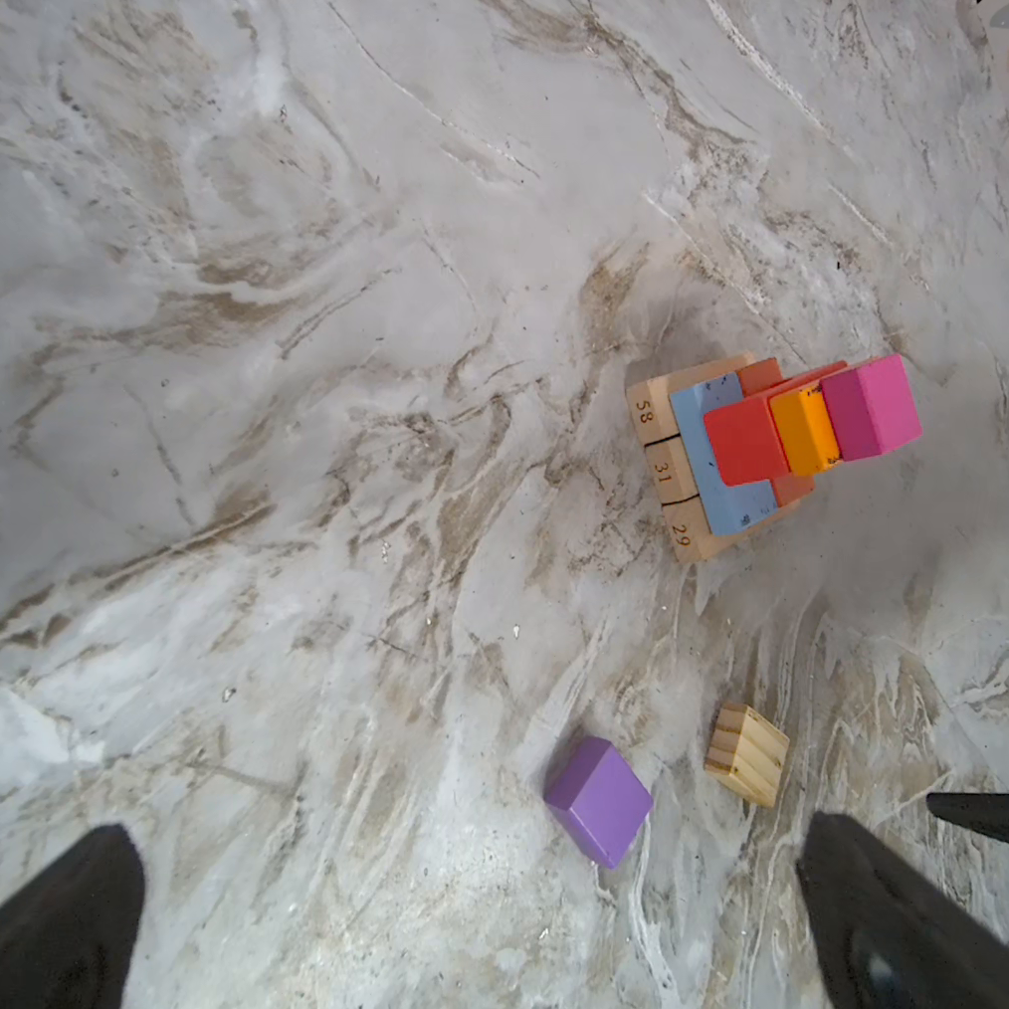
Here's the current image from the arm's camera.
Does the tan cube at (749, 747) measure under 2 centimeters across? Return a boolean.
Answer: false
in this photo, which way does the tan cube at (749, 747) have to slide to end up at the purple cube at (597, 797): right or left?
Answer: left
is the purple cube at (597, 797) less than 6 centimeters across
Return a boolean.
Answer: true
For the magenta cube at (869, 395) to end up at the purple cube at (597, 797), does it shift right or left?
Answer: left
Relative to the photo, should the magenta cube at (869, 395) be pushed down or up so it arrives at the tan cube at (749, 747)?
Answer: down
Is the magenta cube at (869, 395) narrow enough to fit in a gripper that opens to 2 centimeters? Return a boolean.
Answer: false
